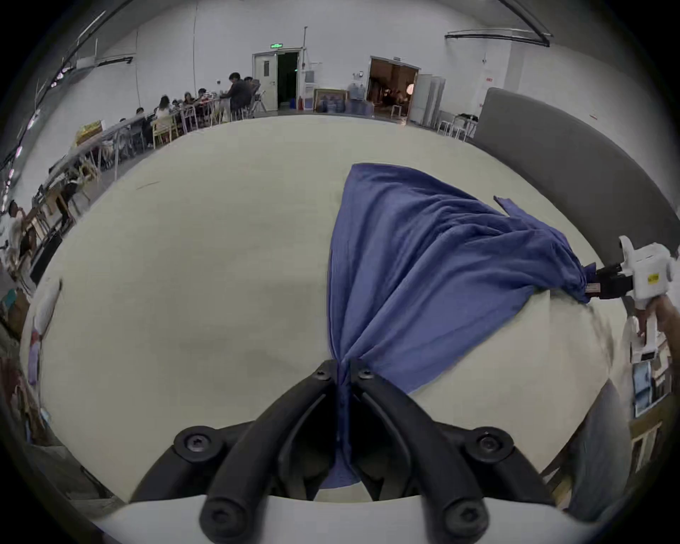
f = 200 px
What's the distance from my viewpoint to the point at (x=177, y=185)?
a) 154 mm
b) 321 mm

b

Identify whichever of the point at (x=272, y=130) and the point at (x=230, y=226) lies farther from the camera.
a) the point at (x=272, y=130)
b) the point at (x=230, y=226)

a

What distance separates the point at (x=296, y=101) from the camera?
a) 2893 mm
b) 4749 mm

b

